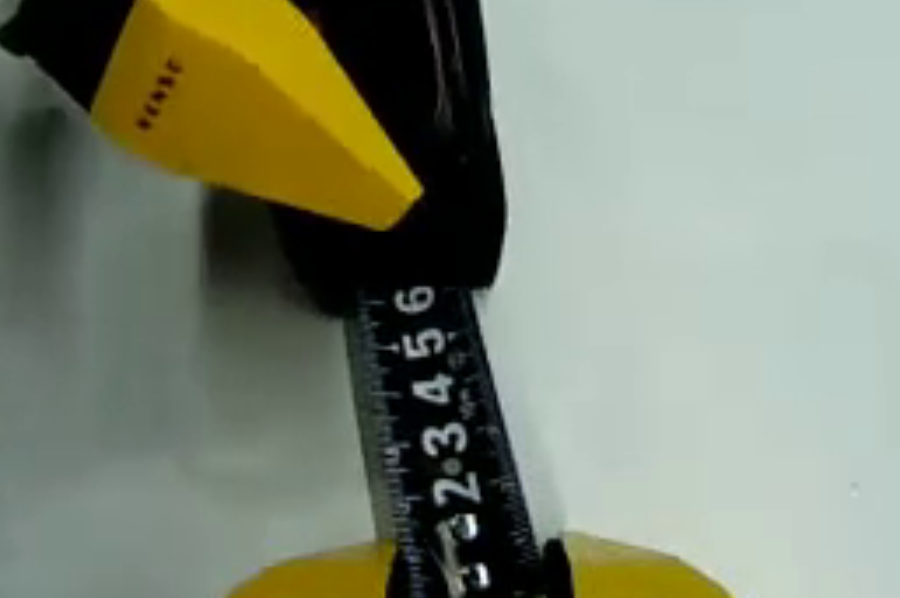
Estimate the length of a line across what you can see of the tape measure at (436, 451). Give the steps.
True size ≈ 2.4 cm
Edges: (373, 468), (505, 433)
Size in pixels = sqrt((505 - 373)^2 + (468 - 433)^2) = 137 px
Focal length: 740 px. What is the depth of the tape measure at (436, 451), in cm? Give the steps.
Depth = focal length * true size / size in pixels = 740 * 2.4 / 137 = 13.0 cm
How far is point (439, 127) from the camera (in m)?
0.12
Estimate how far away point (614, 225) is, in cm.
16.8
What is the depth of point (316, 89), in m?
0.10
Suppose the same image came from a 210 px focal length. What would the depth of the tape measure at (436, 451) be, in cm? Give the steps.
Depth = focal length * true size / size in pixels = 210 * 2.4 / 137 = 3.7 cm
